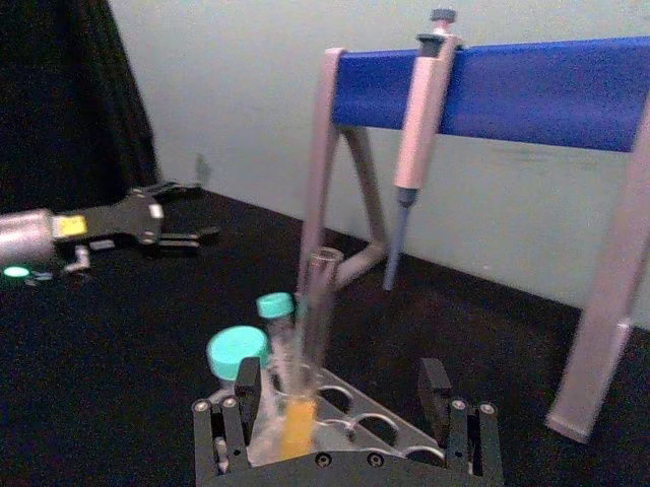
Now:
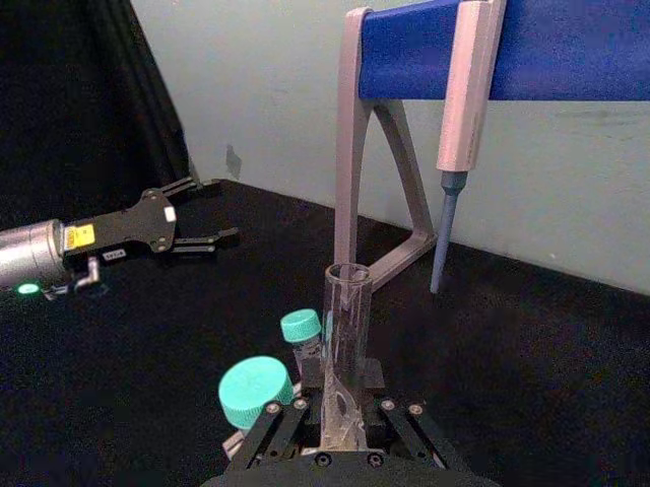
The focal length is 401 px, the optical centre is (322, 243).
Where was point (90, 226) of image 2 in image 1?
[80, 217]
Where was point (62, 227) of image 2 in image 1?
[53, 216]
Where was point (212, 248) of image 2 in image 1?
[196, 243]
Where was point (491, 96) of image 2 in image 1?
[439, 131]
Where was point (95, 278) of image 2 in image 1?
[85, 264]
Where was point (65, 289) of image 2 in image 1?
[50, 275]
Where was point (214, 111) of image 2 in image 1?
[189, 120]
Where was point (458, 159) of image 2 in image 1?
[412, 179]
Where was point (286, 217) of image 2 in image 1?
[254, 225]
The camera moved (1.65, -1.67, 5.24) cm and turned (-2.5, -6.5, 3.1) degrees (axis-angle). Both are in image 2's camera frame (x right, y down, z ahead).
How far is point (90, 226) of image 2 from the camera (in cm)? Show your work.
In image 1: (80, 217)
Lens distortion: small
With the camera's turn undone = (80, 217) rotated by (2.5, 6.5, -3.1) degrees = (136, 213)
Disparity in x = 136 − 90 = 46 px
Pixels from centre = 136 − 322 = -186 px
Depth = (focal length × move right − pixels from centre × move ahead) / disparity = (401 × 1.65 − (-186) × 5.24) / 46 = (661.65 − (-974.64)) / 46 = 1636.29 / 46 = 35.6 cm
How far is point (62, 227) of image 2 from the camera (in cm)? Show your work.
In image 1: (53, 216)
Lens distortion: small
With the camera's turn undone = (53, 216) rotated by (2.5, 6.5, -3.1) degrees = (112, 213)
Disparity in x = 112 − 62 = 50 px
Pixels from centre = 112 − 322 = -210 px
Depth = (focal length × move right − pixels from centre × move ahead) / disparity = (401 × 1.65 − (-210) × 5.24) / 50 = (661.65 − (-1100.4)) / 50 = 1762.05 / 50 = 35.2 cm
